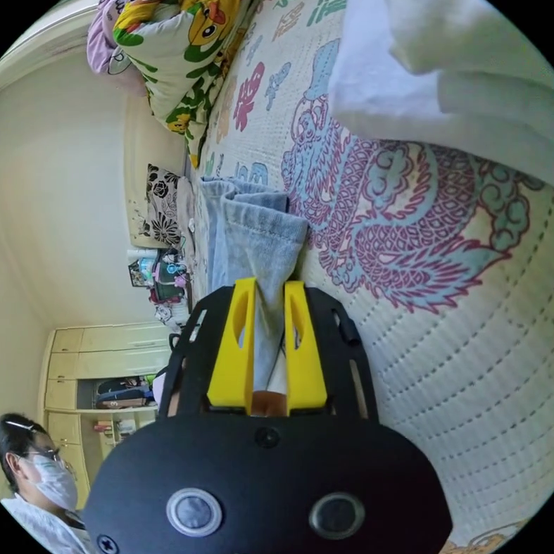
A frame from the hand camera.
Am I right that the spot at (122, 279) is closer to the camera than the spot at (110, 239), or not?
=> Nope.
distance the spot at (98, 277) and the spot at (92, 275)
Use m.
=> Approximately 0.08 m.
From the camera's point of view, is the spot at (151, 337) or the spot at (98, 277) farther away?
=> The spot at (151, 337).
Quick sanity check: the spot at (93, 343) more than 1.1 m out from the camera?
=> Yep.
Which one is deeper in the image, the spot at (171, 192) or the spot at (92, 275)?
=> The more distant is the spot at (92, 275).
